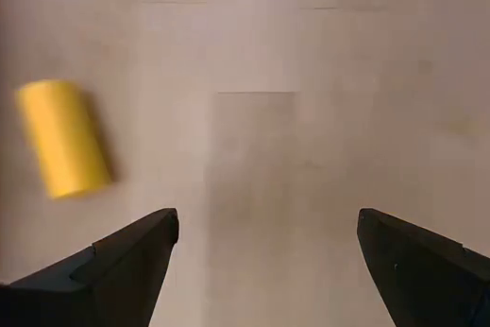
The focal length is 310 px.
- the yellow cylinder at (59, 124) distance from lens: 0.16 meters
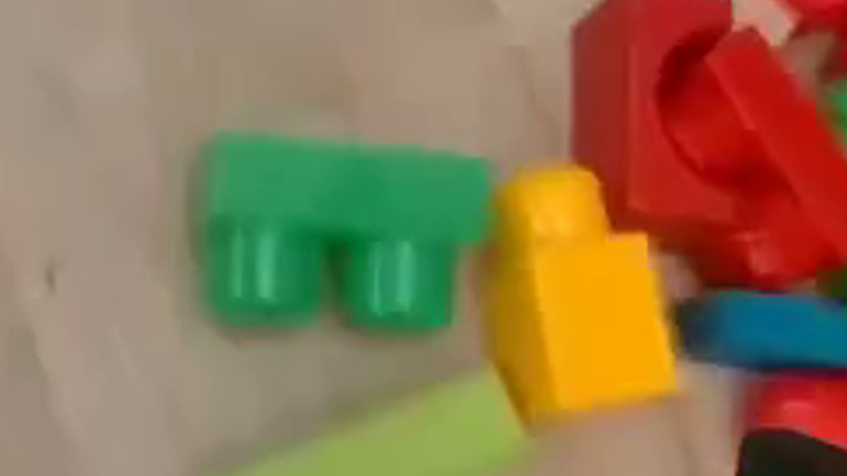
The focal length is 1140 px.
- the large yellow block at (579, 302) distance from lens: 0.25 meters
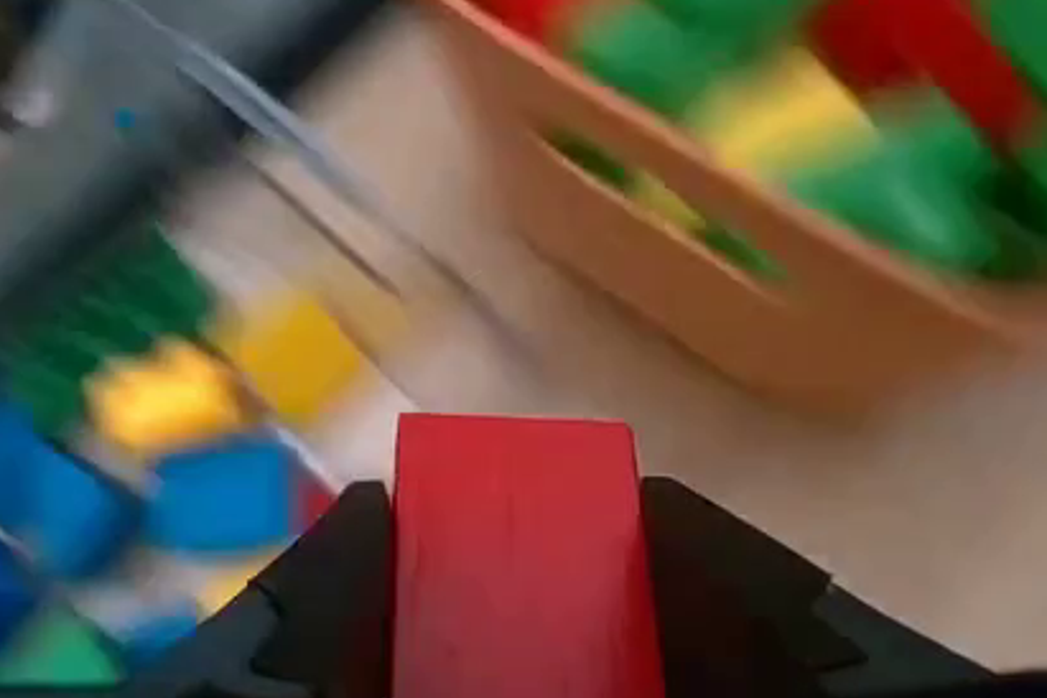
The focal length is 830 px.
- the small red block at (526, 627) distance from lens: 0.09 meters
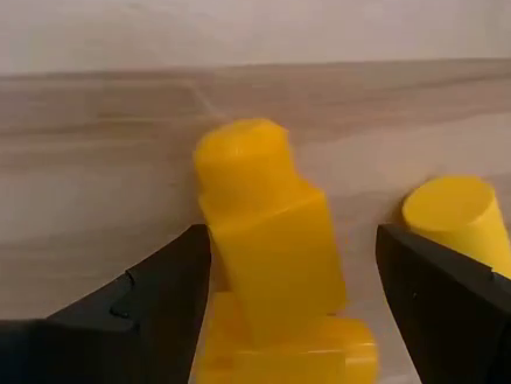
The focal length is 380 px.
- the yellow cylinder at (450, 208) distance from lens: 0.13 meters
